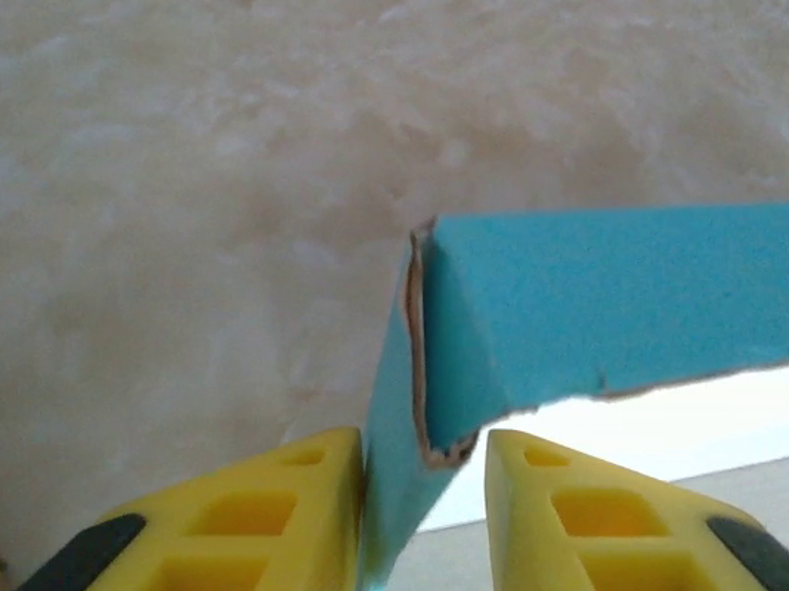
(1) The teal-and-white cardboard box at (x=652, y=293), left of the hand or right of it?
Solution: right
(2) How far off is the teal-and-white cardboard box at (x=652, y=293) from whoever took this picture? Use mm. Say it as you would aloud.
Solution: sixty-six millimetres
